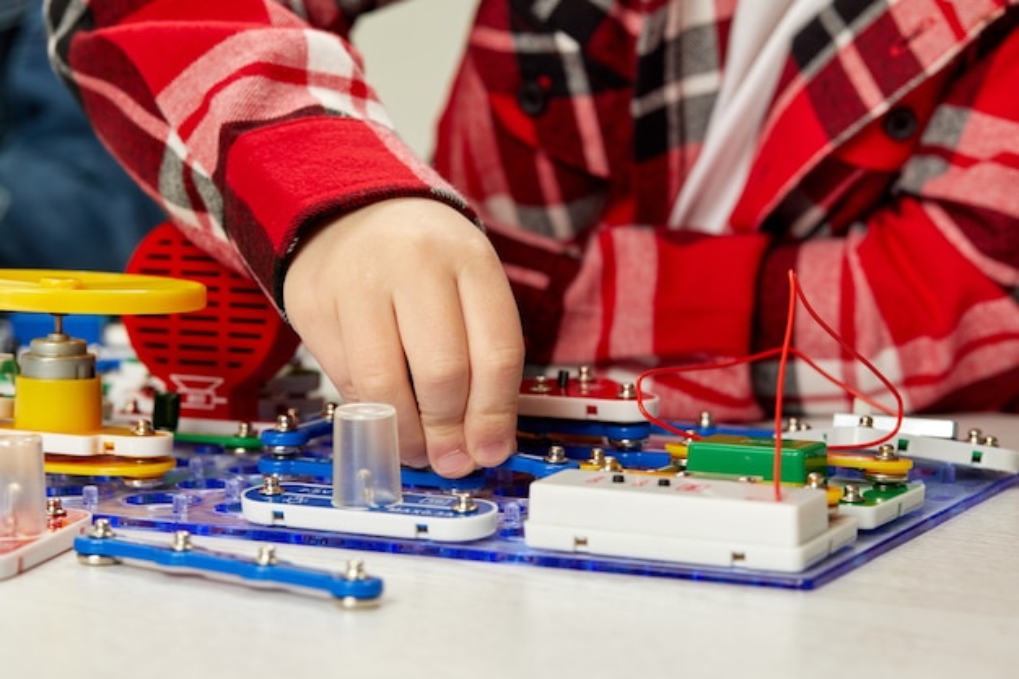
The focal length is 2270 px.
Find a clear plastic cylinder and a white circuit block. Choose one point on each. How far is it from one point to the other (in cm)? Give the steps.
Clear plastic cylinder: at (365, 456), depth ≈ 61.7 cm
White circuit block: at (684, 521), depth ≈ 58.3 cm
Gap across the image ≈ 8.6 cm
Depth gap = 61.7 − 58.3 = 3.4 cm
Distance = √(gap across the image² + depth gap²) = √(8.6² + 3.4²) = 9.2 cm
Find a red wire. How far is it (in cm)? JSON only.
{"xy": [782, 373], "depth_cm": 63.1}
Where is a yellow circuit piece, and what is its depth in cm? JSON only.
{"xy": [109, 466], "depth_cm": 67.1}
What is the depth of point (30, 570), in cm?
58.6
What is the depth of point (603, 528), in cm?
59.3
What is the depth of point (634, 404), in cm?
71.0
